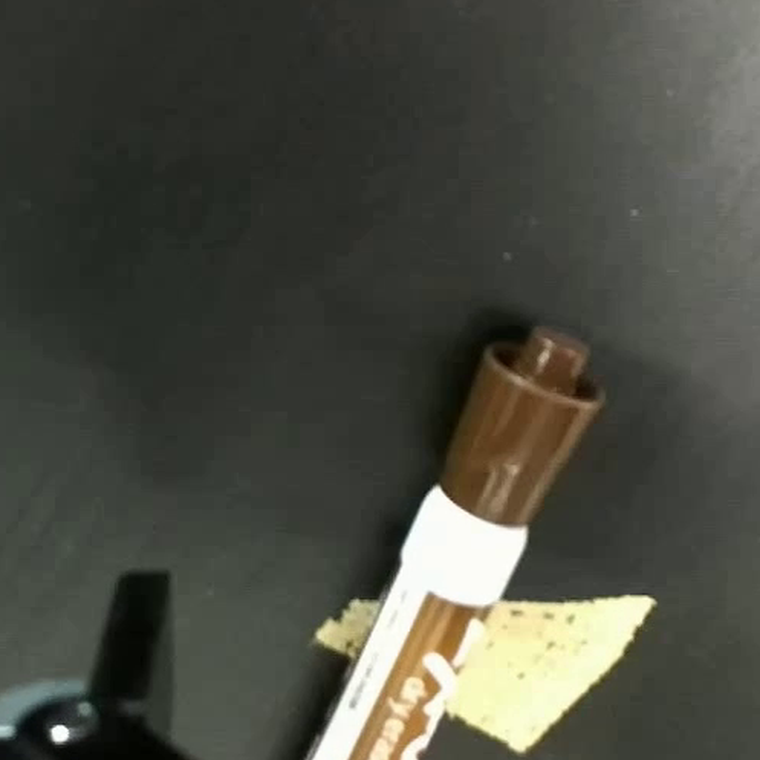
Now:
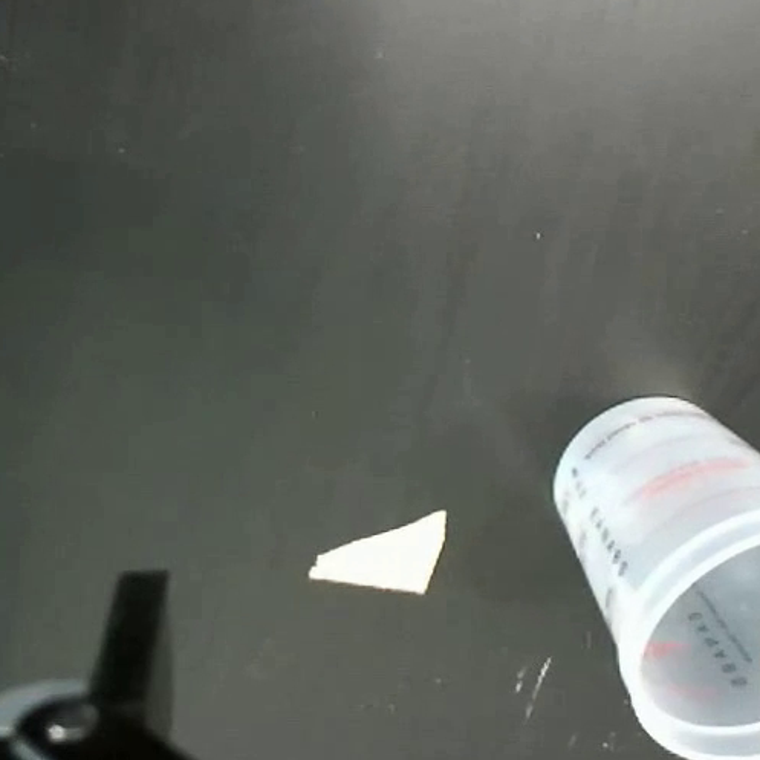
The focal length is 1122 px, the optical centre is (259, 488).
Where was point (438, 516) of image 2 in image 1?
[633, 604]
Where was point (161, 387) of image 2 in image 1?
[183, 24]
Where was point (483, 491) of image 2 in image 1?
[750, 589]
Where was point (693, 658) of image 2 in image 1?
out of view
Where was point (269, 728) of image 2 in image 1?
out of view
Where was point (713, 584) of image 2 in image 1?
out of view
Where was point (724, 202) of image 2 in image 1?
out of view
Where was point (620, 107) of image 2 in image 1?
out of view
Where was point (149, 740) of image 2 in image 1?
on the gripper
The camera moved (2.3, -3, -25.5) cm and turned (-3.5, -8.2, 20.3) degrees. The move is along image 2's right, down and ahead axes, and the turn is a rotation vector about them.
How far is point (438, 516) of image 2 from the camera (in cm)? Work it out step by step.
Match in image 1: (633, 604)
Lens distortion: small
Without the rotation = (633, 604) rotated by (3.5, 8.2, -20.3) degrees = (824, 367)
Parallax in x = 824 − 438 = 386 px
Pixels from centre = 824 − 259 = 565 px
Depth = (focal length × move right − pixels from centre × move ahead) / parallax = (1122 × 2.3 − 565 × (-25.5)) / 386 = (2580.6 − (-14407.5)) / 386 = 16988.1 / 386 = 44.0 cm
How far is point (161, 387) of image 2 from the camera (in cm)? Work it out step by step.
Match in image 1: (183, 24)
Lens distortion: small
Without the rotation = (183, 24) rotated by (3.5, 8.2, -20.3) degrees = (169, -24)
Parallax in y = -24 − 387 = -411 px
Pixels from centre = -24 − 488 = -512 px
Depth = (focal length × move down − pixels from centre × move ahead) / parallax = (1122 × (-3) − (-512) × (-25.5)) / (-411) = (-3366 − 13056) / (-411) = -16422 / (-411) = 40.0 cm
